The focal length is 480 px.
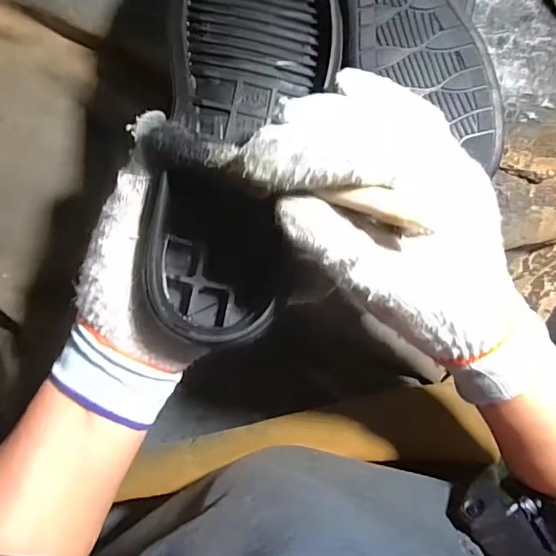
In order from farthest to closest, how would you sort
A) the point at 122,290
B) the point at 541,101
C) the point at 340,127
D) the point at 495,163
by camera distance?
the point at 541,101, the point at 495,163, the point at 122,290, the point at 340,127

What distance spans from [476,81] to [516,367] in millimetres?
224

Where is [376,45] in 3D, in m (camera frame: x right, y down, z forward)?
(0.076, -0.178, 0.356)

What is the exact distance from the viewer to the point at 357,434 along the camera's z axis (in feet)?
1.131

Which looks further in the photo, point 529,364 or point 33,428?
point 33,428

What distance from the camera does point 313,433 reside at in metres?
0.337

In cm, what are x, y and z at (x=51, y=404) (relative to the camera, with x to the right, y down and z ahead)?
(-12.4, 6.9, 27.3)

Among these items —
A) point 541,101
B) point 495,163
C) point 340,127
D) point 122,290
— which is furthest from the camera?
point 541,101

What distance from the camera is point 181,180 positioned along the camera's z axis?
10.39 inches

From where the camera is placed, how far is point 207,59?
0.274 m

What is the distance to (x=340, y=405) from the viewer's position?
373 millimetres

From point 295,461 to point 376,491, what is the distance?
0.172 feet

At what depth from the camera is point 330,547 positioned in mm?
195

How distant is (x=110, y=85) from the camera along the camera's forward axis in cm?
37.8

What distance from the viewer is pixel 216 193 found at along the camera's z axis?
27.7 cm

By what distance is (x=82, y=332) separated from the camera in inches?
10.89

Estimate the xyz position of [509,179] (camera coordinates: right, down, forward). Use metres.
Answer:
(0.215, -0.092, 0.428)

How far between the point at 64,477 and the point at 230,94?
0.754ft

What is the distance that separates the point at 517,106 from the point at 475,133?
81 millimetres

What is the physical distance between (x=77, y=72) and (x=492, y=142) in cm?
32.2

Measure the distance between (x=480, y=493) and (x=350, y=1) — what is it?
353 mm

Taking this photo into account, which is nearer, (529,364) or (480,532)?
(529,364)

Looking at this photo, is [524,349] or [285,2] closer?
[524,349]
